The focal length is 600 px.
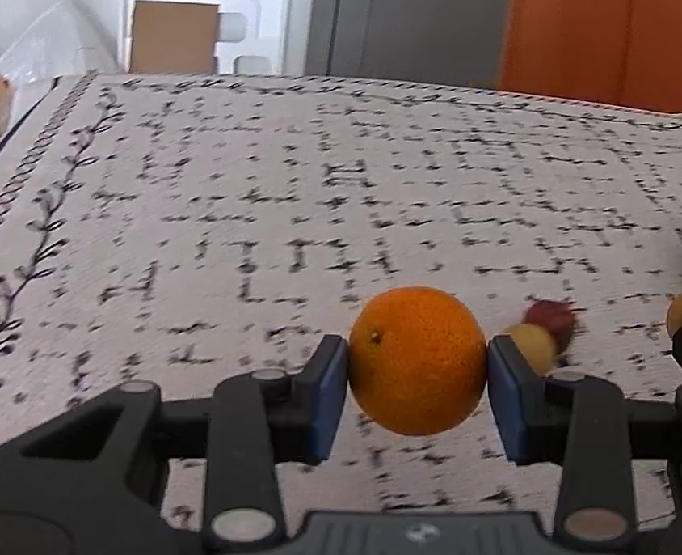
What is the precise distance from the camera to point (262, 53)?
5.247ft

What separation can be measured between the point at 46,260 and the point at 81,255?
0.059 ft

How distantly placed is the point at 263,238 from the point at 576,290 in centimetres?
15.9

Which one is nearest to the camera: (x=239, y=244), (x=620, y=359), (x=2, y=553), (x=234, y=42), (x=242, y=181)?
(x=2, y=553)

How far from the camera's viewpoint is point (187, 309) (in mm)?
253

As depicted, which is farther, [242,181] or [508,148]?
[508,148]

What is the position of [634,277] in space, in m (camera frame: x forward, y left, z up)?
(0.299, -0.158, -0.003)

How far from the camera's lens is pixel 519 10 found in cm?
63.2

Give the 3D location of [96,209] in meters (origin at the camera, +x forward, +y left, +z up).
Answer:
(0.302, 0.131, 0.033)

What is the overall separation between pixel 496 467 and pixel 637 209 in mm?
229

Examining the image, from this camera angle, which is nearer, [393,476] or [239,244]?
[393,476]

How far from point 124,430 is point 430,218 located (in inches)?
10.17

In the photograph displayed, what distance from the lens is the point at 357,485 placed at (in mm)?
201

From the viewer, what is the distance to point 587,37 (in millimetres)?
698

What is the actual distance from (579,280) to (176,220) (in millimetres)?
210

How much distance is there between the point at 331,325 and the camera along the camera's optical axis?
0.253 m

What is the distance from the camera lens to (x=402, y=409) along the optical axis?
148mm

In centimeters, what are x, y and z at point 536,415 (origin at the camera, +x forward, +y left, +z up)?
(10.1, -3.4, -2.5)

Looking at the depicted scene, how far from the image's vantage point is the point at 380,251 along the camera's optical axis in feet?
0.974

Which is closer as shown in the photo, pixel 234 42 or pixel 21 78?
pixel 21 78

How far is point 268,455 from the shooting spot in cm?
8.0

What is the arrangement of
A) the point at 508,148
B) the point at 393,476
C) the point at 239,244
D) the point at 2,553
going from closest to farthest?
the point at 2,553 → the point at 393,476 → the point at 239,244 → the point at 508,148

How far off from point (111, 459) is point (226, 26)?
1.652 metres
